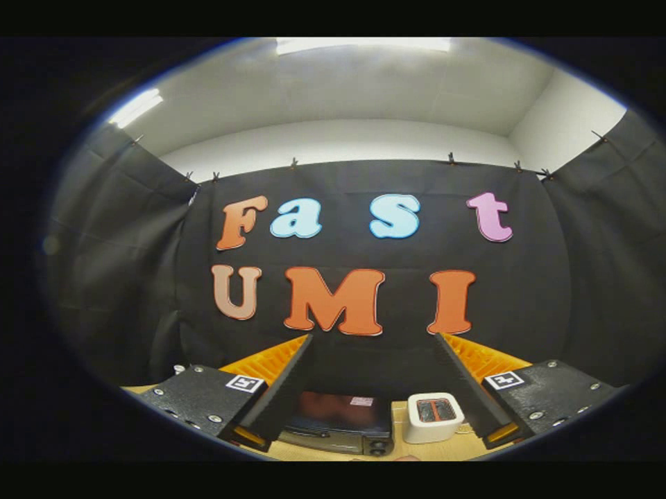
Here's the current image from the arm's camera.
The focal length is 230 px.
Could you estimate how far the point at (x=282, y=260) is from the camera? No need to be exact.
0.78 m
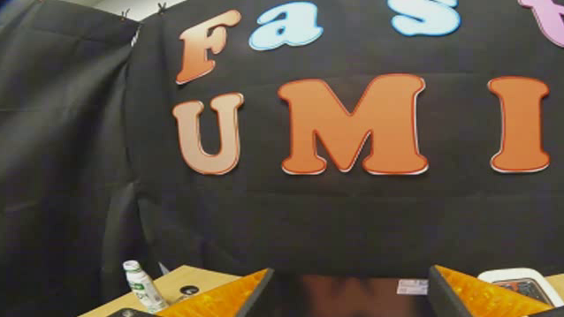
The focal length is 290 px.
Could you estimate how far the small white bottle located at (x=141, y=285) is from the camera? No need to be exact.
0.62 m
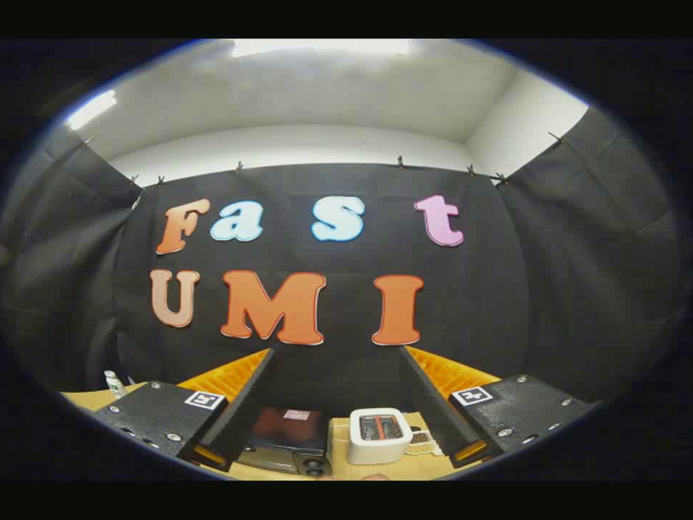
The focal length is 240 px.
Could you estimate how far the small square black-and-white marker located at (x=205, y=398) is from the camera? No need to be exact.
0.06 m
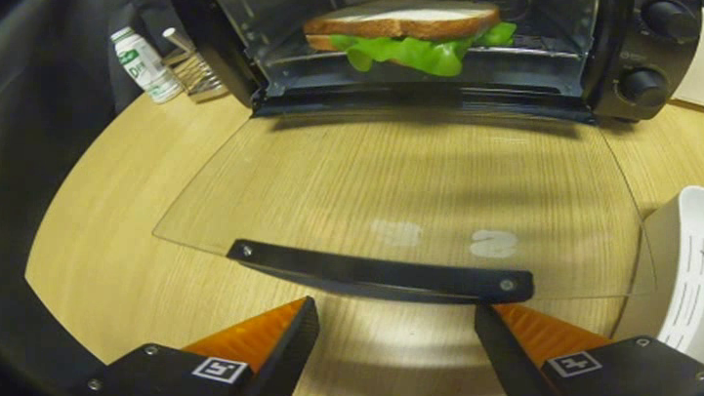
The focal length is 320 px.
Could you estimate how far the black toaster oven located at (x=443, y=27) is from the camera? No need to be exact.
0.17 m
